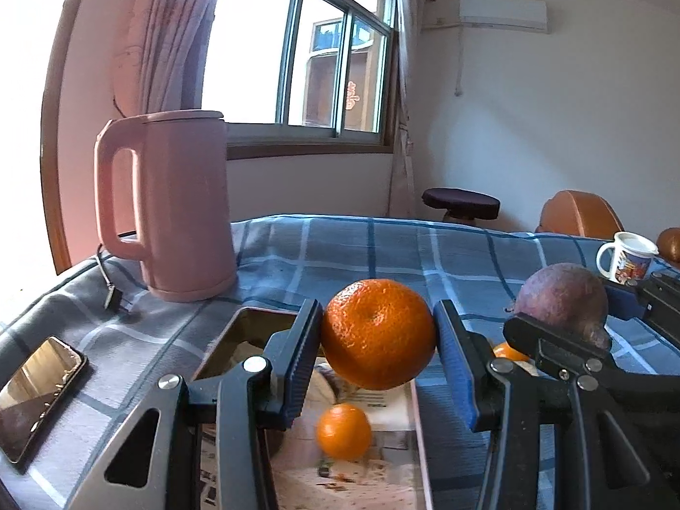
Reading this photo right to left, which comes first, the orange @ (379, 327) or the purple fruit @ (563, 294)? the purple fruit
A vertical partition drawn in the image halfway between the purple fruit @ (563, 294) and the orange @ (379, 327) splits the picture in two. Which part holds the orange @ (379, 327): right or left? left
